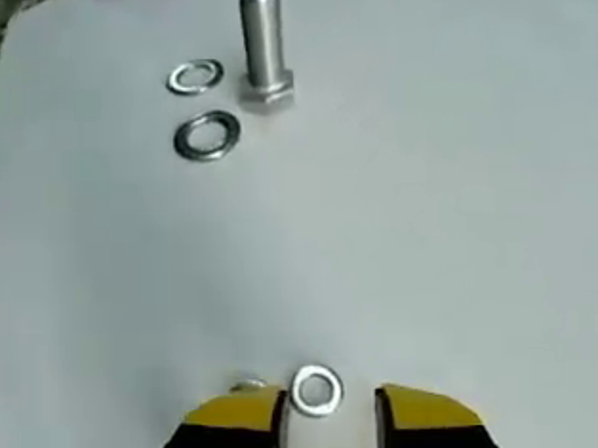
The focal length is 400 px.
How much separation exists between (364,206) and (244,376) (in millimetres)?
87

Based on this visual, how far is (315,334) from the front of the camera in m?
0.145

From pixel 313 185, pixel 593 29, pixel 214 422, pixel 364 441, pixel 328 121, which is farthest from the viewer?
pixel 593 29

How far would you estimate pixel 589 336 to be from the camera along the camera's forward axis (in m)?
0.133

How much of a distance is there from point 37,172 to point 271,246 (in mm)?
151

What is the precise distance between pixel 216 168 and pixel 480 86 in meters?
0.165

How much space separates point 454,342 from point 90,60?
30.1 cm

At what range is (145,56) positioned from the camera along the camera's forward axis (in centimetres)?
25.4

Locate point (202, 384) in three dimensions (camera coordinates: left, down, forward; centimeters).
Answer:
(3.5, 5.8, 13.6)

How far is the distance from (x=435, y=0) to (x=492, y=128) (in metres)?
0.160

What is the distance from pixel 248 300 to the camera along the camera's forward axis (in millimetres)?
153

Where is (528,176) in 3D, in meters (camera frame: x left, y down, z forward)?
(-0.116, -0.024, 0.180)

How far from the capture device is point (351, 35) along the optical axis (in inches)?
9.97

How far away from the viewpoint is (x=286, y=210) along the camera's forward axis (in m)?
0.176

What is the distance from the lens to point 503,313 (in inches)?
5.64

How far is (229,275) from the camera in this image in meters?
0.160

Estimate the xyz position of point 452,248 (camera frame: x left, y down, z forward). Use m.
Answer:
(-0.064, 0.011, 0.161)

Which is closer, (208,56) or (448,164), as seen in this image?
(448,164)

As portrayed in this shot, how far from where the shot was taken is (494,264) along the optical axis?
0.510 ft

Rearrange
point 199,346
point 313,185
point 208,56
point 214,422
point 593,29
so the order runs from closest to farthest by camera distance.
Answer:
point 214,422
point 199,346
point 313,185
point 208,56
point 593,29

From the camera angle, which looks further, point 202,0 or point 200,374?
point 202,0

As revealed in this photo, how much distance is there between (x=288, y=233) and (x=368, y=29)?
0.174 m

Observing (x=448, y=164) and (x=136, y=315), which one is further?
(x=448, y=164)
